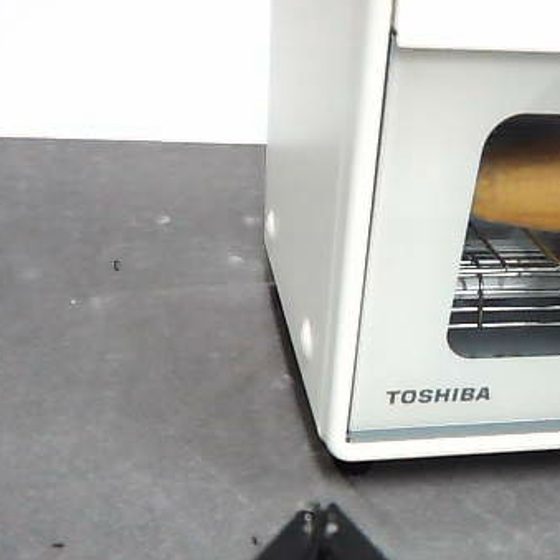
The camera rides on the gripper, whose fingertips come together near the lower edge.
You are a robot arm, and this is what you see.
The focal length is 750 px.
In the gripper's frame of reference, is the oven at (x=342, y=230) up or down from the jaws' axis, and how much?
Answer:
3.1 centimeters up
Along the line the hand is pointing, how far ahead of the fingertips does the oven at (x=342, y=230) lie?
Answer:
roughly 13.5 centimeters
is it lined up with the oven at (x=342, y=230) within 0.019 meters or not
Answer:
nope
